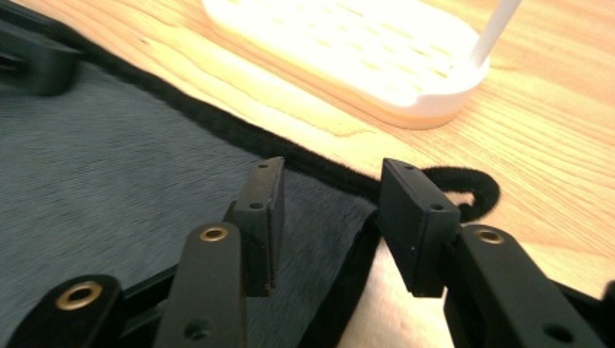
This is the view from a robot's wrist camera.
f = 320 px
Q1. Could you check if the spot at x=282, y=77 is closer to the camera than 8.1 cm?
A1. no

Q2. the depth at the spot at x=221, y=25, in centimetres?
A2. Somewhere near 17.8 cm.

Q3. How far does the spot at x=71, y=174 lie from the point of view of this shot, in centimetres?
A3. 13.5 cm from the camera.

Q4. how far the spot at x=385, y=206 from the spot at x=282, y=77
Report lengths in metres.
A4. Close to 0.104 m.

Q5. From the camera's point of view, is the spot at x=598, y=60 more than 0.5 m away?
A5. no

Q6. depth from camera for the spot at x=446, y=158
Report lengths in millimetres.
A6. 150 mm, roughly.

